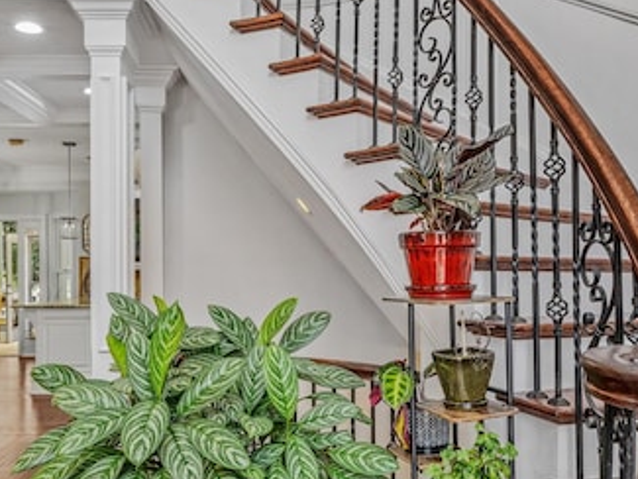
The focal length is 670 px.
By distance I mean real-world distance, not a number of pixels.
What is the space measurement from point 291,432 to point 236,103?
4.49 feet

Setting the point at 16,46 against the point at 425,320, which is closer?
the point at 425,320

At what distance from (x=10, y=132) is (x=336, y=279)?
415 cm

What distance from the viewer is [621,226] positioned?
52.5 inches

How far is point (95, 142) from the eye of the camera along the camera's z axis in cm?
282

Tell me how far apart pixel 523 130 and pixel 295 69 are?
3.93 feet

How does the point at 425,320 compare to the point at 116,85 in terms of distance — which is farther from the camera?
the point at 116,85

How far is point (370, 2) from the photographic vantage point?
12.1ft

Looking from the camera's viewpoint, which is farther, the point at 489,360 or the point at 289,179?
the point at 289,179

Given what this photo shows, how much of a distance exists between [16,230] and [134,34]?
9.23 metres

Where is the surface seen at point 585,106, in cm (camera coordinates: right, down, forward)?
(115, -57, 293)

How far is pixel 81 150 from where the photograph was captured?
785cm

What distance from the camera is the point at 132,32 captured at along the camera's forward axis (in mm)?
3229

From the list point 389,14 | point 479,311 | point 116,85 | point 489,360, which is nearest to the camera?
point 489,360

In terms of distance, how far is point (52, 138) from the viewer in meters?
6.88

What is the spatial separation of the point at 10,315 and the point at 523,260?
11.1 metres

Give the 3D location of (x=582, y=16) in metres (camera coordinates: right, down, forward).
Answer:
(1.13, -0.95, 2.95)

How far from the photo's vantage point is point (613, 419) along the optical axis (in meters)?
0.97

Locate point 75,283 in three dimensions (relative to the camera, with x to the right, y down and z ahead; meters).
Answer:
(-3.56, 0.66, 9.80)

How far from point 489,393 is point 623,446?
990 millimetres

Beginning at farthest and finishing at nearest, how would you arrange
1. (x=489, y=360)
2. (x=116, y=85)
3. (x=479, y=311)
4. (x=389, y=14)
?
(x=389, y=14)
(x=116, y=85)
(x=479, y=311)
(x=489, y=360)

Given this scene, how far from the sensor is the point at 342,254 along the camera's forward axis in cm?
303

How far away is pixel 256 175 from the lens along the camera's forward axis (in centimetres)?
416
